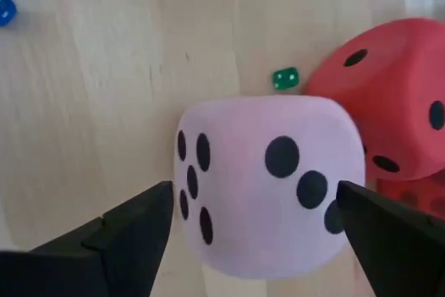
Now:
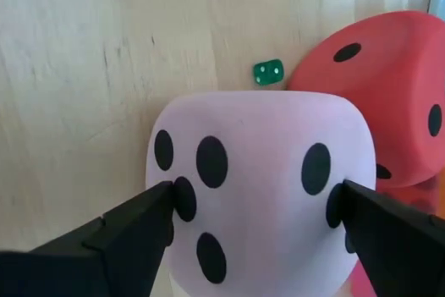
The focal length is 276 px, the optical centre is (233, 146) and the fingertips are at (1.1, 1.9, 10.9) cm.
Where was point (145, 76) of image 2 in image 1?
[180, 86]
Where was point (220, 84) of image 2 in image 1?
[242, 90]
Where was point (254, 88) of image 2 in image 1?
[271, 92]
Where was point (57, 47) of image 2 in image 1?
[117, 66]
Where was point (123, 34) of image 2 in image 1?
[164, 54]
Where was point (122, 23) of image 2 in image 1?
[164, 46]
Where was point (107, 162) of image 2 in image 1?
[149, 153]
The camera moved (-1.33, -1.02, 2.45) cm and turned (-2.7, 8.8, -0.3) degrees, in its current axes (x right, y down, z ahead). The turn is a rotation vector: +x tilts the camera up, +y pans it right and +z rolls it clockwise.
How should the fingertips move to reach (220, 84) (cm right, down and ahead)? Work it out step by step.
Match in image 1: (242, 90)
Lens distortion: small
With the camera's turn undone = (242, 90) rotated by (2.7, -8.8, 0.3) degrees = (200, 76)
Parallax in x = 200 - 220 = -20 px
Pixels from centre = 200 - 233 = -33 px
Depth = (focal length * move right - pixels from centre * move ahead) / parallax = (276 * (-1.33) - (-33) * 2.45) / (-20) = (-367.08 - (-80.85)) / (-20) = -286.23 / (-20) = 14.3 cm
Right of the camera = (x - centre x) * depth / focal length = (220 - 233) * 14.3 / 276 = -0.7 cm
Down from the camera = (y - centre y) * depth / focal length = (84 - 146) * 14.3 / 276 = -3.2 cm
Offset = (right, down, depth) - fingertips = (-0.7, -3.2, 14.3) - (1.1, 1.9, 10.9) = (-1.8, -5.1, 3.4) cm
Between the fingers? no
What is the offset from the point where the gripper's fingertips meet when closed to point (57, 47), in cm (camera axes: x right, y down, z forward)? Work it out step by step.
Match in image 1: (117, 66)
Lens distortion: small
With the camera's turn undone = (117, 66) rotated by (2.7, -8.8, 0.3) degrees = (61, 44)
Parallax in x = 61 - 57 = 4 px, too small to triangulate
Depth ~ 10.7 cm
Right of the camera = (x - centre x) * depth / focal length = (57 - 233) * 10.7 / 276 = -6.8 cm
Down from the camera = (y - centre y) * depth / focal length = (47 - 146) * 10.7 / 276 = -3.8 cm
Offset = (right, down, depth) - fingertips = (-6.8, -3.8, 10.7) - (1.1, 1.9, 10.9) = (-7.9, -5.7, -0.2) cm
Between the fingers? no
